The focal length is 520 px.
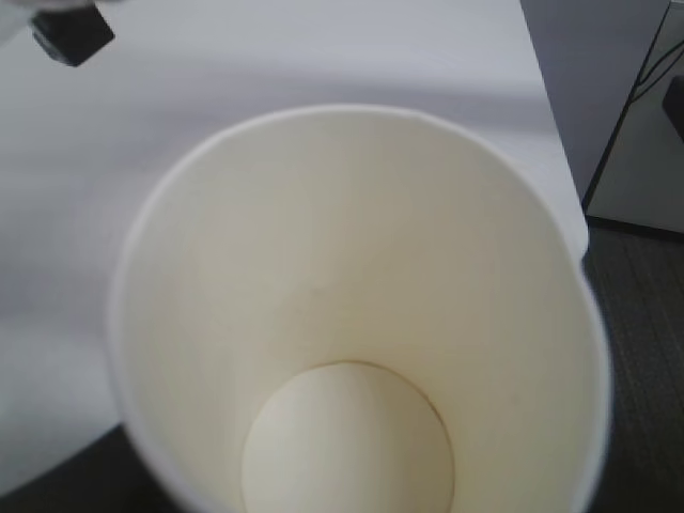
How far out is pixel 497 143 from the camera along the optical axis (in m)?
0.33

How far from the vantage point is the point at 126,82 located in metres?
0.38

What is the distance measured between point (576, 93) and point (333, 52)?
0.75m

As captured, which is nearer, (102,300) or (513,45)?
(102,300)

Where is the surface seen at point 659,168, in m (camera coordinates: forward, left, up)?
(1.109, -0.664, 0.148)

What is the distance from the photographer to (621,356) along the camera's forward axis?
103.9 centimetres

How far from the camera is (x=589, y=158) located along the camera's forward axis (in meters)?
1.11

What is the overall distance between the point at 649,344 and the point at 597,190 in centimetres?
34.5

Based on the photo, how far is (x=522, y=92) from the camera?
1.229 feet

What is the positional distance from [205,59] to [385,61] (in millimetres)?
139

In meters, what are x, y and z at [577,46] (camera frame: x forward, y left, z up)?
(0.941, -0.418, 0.342)

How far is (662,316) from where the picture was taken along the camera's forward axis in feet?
3.62

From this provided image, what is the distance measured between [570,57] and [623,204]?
416mm

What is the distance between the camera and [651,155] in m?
1.09

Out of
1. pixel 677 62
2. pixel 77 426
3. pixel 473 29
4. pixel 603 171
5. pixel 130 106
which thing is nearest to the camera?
pixel 77 426

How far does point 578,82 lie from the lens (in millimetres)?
989

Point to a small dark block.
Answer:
(70, 32)

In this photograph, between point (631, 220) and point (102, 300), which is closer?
point (102, 300)
